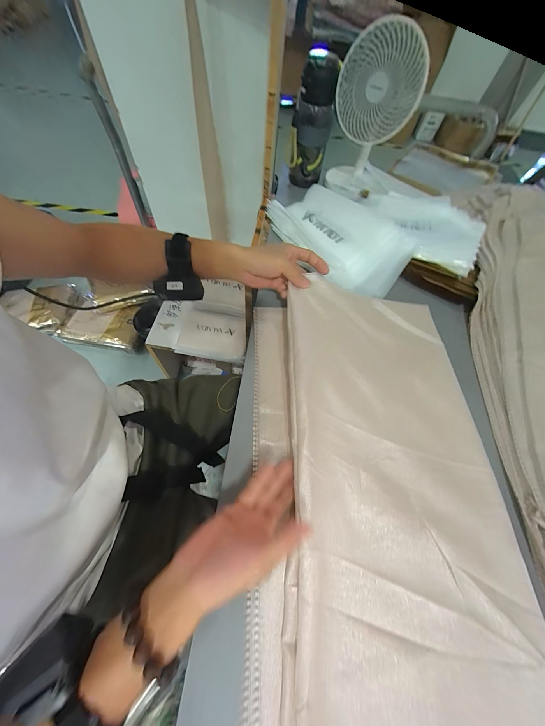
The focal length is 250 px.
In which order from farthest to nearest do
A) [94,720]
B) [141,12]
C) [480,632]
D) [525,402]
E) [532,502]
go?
1. [141,12]
2. [525,402]
3. [532,502]
4. [480,632]
5. [94,720]

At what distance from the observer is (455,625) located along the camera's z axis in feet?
0.900

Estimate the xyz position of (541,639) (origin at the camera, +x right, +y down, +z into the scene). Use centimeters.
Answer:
(29.2, 30.1, 27.1)

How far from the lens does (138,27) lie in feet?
1.530

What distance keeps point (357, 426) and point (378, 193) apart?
1.873 feet

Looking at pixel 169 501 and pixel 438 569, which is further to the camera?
pixel 169 501

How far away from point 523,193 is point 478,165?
0.203 metres

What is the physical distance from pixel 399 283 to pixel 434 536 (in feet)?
1.419

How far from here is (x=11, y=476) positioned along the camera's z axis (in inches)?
8.35

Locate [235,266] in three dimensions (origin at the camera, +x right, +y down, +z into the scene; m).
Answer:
(-0.057, -0.150, 0.388)

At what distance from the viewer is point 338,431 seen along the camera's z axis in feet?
1.138

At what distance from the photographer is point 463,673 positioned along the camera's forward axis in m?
0.264

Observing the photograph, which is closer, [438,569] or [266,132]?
[438,569]

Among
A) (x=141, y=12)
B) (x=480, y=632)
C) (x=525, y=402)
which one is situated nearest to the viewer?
(x=480, y=632)

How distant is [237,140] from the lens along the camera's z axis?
547 millimetres

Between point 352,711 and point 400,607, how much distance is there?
0.101 m

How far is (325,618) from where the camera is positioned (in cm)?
27.5

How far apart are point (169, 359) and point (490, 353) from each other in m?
1.018

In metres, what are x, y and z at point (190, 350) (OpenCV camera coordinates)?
(-0.261, -0.039, 0.792)

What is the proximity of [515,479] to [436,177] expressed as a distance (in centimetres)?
77.7

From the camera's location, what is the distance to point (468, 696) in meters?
0.258

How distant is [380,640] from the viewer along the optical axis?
272mm

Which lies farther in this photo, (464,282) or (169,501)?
(464,282)
